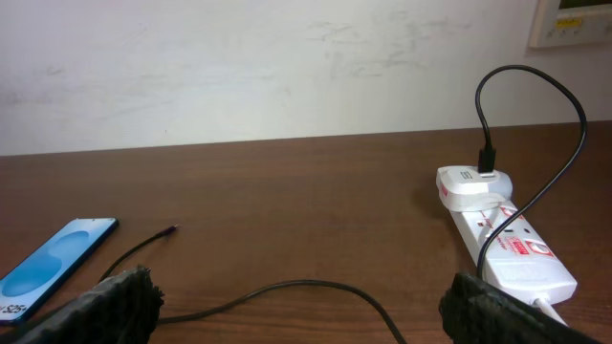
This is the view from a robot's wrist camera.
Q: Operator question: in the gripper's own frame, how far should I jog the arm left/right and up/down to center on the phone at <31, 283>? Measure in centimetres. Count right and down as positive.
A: (-29.9, 18.0)
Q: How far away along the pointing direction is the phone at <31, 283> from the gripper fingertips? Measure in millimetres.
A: 181
